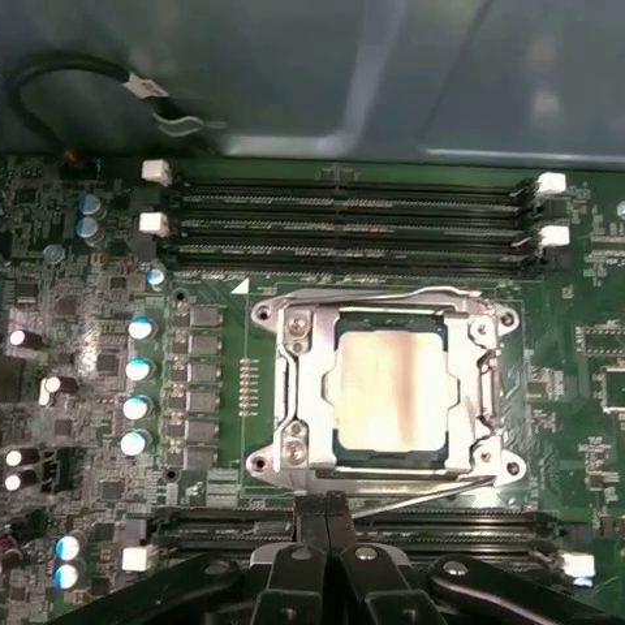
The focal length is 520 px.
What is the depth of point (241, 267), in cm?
19.7
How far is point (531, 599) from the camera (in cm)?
9.5
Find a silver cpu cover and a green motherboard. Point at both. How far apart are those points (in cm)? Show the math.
Silver cpu cover: pixel (389, 387), depth ≈ 18.6 cm
Green motherboard: pixel (603, 367), depth ≈ 19.8 cm
Gap in the image plane ≈ 8.5 cm
Depth gap = 19.8 − 18.6 = 1.2 cm
Straight-line distance = √(gap in the image plane² + depth gap²) = √(8.5² + 1.2²) = 8.6 cm
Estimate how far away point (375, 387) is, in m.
0.186
